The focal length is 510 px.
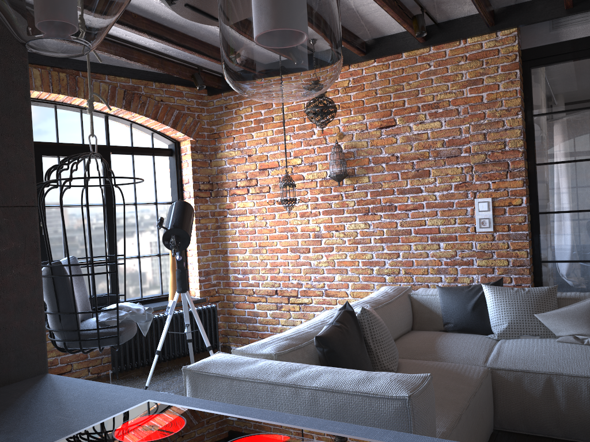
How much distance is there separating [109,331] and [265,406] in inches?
51.7

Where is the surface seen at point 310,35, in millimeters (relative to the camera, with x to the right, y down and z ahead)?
(23, -273, 741)

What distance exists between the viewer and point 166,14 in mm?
3547

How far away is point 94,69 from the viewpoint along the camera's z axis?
176 inches

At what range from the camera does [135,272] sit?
40872 mm

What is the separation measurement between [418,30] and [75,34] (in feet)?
9.99

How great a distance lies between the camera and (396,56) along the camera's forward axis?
4.24 m

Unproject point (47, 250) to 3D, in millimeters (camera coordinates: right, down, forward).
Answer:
(-1345, 140, 2776)

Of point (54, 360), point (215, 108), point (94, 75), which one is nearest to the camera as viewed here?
point (54, 360)

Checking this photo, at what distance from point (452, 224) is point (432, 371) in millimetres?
1623

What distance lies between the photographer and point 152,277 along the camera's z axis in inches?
1627

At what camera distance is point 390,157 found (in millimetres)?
4299

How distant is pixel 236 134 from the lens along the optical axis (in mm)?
5100

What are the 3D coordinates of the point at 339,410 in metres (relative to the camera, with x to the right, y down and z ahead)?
(0.16, 0.66, 1.82)

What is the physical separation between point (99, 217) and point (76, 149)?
124ft

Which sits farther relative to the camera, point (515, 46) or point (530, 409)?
point (515, 46)

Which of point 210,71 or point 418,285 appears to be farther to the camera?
point 210,71

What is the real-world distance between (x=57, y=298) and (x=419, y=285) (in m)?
2.73

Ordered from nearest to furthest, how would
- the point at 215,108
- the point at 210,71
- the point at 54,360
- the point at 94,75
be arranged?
the point at 54,360, the point at 94,75, the point at 210,71, the point at 215,108

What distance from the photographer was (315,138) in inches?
183

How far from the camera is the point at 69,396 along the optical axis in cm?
130

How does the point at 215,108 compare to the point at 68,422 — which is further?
the point at 215,108

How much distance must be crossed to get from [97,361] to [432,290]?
289 centimetres
